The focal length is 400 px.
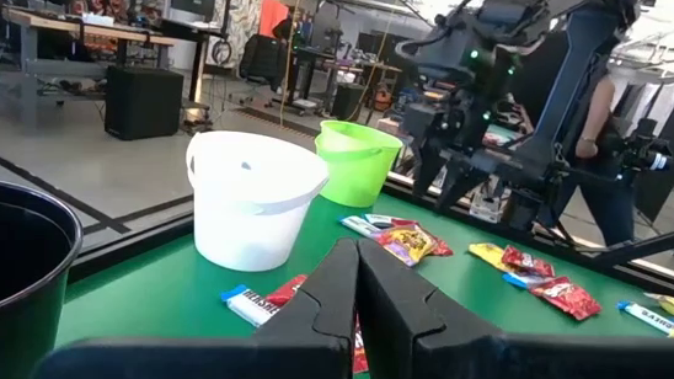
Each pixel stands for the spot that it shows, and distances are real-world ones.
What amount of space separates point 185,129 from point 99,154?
3.821ft

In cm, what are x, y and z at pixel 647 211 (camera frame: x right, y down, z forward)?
(359.9, 25.0, 470.8)

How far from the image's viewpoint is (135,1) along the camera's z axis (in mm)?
3738

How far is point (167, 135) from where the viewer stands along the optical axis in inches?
145.86

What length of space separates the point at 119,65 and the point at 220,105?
5.011 feet

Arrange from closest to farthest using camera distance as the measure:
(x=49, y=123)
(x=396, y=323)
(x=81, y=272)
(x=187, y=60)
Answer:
(x=396, y=323) < (x=81, y=272) < (x=49, y=123) < (x=187, y=60)

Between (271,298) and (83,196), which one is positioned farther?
(83,196)

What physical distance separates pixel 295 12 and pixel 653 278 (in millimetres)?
4871

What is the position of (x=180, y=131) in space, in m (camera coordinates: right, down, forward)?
(-1.578, -0.587, 3.944)

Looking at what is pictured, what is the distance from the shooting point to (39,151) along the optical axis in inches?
105.83

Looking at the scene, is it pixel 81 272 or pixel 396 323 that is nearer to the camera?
pixel 396 323

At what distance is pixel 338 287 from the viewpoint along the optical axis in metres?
0.075

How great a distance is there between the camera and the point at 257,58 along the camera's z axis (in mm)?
4933

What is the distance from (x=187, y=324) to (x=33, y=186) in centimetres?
252.3

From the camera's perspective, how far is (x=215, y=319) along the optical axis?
339 mm

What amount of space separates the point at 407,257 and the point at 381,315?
47.2cm

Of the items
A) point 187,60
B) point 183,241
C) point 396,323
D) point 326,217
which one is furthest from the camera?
point 187,60

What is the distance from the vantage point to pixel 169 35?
3845mm

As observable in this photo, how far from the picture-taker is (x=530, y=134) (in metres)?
0.682

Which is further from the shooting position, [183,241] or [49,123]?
[49,123]

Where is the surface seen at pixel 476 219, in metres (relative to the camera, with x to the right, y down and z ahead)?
(0.254, 0.055, 0.736)

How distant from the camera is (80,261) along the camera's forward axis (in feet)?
1.132

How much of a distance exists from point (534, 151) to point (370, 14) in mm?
4523
